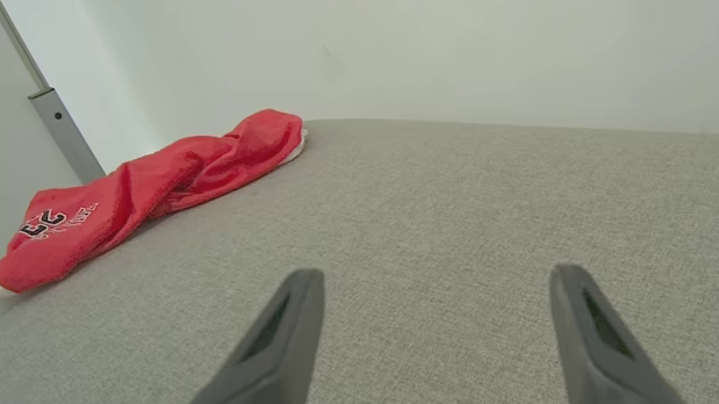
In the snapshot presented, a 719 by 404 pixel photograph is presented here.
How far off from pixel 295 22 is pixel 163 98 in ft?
1.353

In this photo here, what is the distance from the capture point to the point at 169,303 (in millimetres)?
352

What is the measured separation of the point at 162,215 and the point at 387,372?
0.296m

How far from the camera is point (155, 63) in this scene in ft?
3.483

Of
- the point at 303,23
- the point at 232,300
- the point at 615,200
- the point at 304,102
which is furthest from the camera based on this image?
the point at 304,102

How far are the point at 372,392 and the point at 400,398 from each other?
13 mm

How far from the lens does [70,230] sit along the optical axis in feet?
1.509

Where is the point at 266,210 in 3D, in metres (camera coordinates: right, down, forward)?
(-0.064, 0.007, 0.418)

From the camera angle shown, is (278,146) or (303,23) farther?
(303,23)

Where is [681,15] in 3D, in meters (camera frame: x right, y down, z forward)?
(0.276, -0.163, 0.470)

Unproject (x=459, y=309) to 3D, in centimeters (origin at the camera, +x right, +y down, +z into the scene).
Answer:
(4.5, 4.8, 25.1)

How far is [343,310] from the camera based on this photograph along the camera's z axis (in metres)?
0.280

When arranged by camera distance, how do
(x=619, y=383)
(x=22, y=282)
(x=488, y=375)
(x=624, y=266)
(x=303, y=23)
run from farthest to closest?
1. (x=303, y=23)
2. (x=22, y=282)
3. (x=624, y=266)
4. (x=488, y=375)
5. (x=619, y=383)

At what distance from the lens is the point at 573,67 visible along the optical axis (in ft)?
1.829

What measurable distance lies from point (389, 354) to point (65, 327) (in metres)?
0.236

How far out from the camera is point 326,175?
44.2 centimetres

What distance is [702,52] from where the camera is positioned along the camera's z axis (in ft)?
1.547

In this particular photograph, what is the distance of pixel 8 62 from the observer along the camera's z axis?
1067mm

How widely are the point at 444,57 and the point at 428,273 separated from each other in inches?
16.91

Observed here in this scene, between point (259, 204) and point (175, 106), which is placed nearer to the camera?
point (259, 204)

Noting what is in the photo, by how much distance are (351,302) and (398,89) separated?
48.1cm

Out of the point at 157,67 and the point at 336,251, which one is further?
the point at 157,67

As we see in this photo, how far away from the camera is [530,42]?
0.578m
